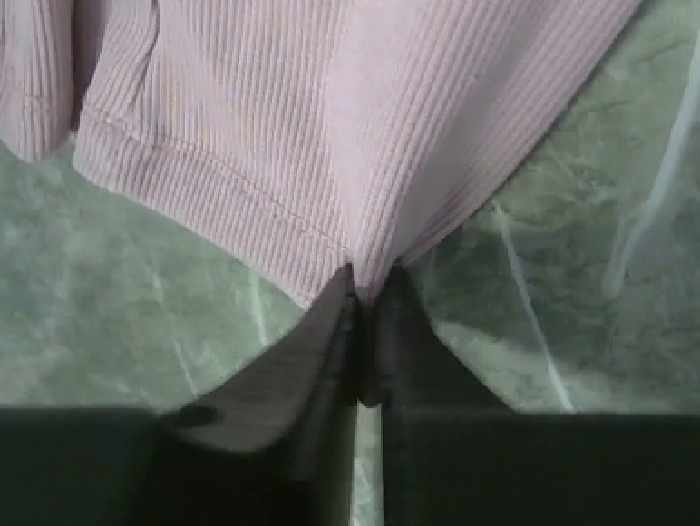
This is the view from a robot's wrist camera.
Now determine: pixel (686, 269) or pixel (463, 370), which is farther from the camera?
pixel (686, 269)

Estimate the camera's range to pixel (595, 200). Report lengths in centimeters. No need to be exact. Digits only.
12

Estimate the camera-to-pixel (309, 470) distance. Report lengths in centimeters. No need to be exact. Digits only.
6

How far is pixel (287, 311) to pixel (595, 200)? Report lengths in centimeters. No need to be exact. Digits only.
9

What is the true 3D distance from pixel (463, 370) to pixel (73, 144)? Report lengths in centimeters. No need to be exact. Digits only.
14

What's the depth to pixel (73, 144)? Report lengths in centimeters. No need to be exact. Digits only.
19

